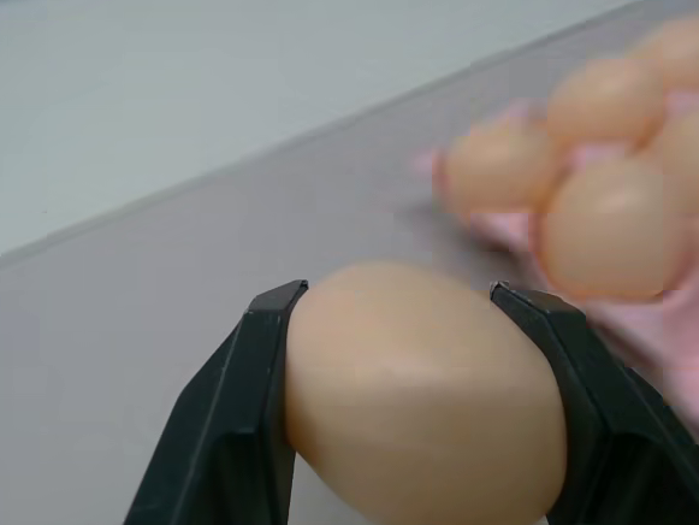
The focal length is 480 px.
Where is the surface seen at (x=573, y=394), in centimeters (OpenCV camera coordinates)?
(3.1, 1.8, 6.5)

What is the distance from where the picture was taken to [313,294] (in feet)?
0.267

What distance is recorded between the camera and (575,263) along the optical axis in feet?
0.423

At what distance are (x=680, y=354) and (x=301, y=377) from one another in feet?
0.329

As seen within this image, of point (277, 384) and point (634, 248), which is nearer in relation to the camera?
point (277, 384)

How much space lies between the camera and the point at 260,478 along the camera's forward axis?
6.2cm

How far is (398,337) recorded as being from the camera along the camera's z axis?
6.9 centimetres

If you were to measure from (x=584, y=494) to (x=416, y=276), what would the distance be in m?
0.040

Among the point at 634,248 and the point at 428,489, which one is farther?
the point at 634,248

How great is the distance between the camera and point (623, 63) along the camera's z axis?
163mm

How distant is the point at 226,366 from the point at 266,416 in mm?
11

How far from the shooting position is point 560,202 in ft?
0.448

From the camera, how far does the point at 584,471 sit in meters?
0.062

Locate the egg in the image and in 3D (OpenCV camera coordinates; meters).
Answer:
[420, 393], at (0.010, 0.018, 0.064)

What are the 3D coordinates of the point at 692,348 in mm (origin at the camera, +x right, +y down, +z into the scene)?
(88, 22, 119)

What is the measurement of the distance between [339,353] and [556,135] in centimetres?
13.9

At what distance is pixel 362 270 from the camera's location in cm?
8.4

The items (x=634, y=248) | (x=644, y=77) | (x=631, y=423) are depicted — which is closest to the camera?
(x=631, y=423)
